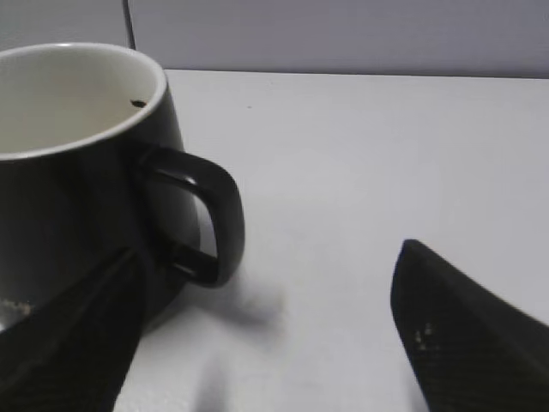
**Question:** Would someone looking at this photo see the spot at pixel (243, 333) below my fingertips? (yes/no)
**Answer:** yes

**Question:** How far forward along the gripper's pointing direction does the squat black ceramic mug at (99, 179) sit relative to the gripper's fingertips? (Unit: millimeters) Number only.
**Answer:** 11

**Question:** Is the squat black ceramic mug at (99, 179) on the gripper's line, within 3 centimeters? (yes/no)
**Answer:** no

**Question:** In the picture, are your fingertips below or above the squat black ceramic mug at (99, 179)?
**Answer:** below

